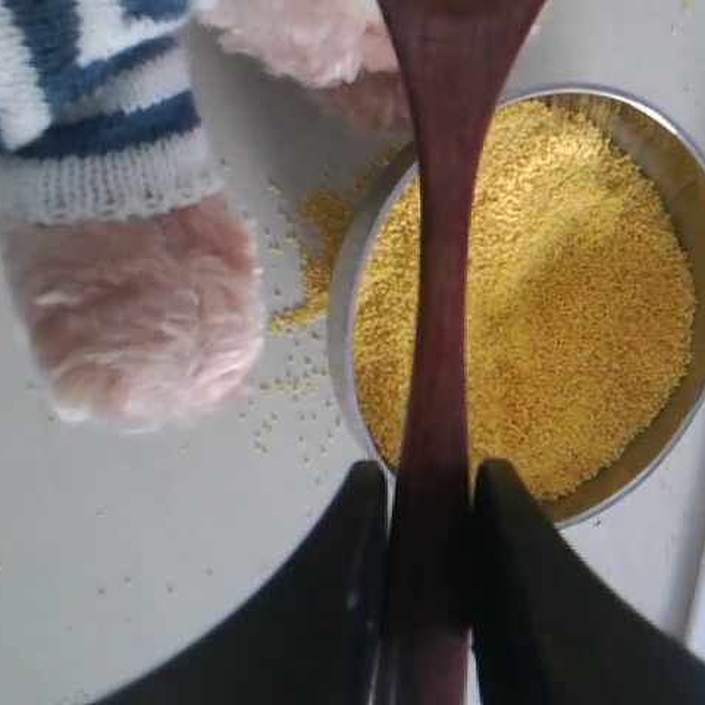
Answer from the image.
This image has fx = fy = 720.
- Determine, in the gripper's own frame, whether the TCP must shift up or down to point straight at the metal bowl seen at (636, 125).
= up
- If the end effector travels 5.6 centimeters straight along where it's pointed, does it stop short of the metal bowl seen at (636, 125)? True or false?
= True
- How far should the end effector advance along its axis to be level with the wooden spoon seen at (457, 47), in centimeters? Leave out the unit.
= 1.1
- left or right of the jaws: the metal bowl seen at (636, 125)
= right
